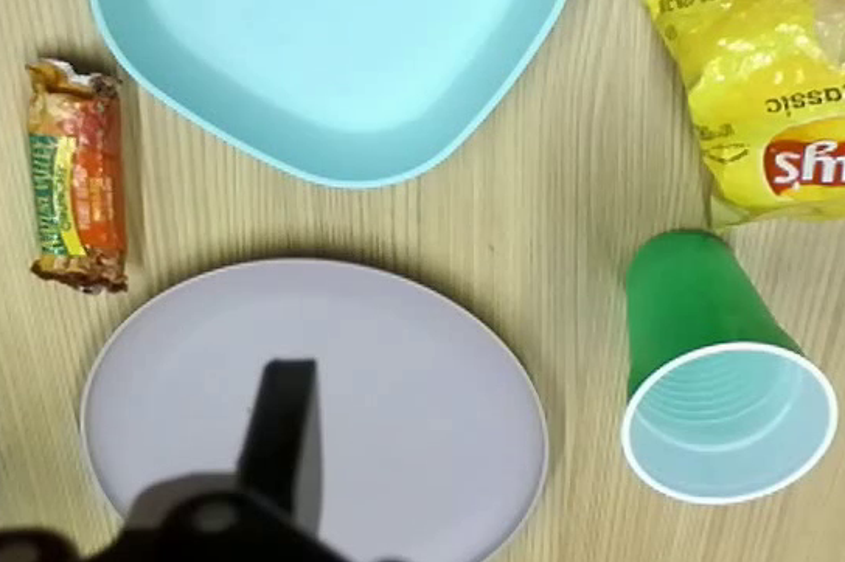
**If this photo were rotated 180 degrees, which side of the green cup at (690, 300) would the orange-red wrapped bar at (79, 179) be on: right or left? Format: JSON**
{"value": "right"}

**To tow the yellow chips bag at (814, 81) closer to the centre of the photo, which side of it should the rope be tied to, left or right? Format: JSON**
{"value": "left"}

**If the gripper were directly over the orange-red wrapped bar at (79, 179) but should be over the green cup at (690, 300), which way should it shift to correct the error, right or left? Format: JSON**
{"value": "right"}

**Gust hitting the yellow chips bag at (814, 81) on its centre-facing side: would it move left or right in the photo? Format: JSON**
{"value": "right"}

